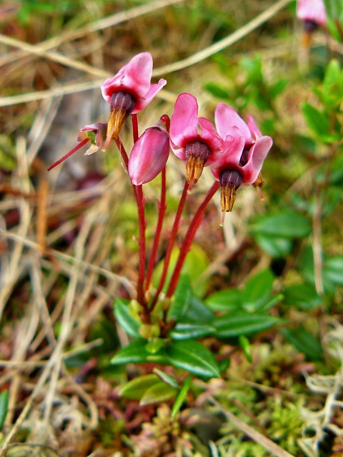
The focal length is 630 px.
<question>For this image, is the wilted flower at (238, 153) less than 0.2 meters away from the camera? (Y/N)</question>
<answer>Y</answer>
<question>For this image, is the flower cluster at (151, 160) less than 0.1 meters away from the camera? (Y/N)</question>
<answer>Y</answer>
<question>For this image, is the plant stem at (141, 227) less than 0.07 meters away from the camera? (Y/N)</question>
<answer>N</answer>
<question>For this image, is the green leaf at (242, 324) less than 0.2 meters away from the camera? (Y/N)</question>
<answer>Y</answer>
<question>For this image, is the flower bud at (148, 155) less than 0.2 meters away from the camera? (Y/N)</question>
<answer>Y</answer>
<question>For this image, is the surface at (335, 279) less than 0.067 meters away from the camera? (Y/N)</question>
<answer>N</answer>
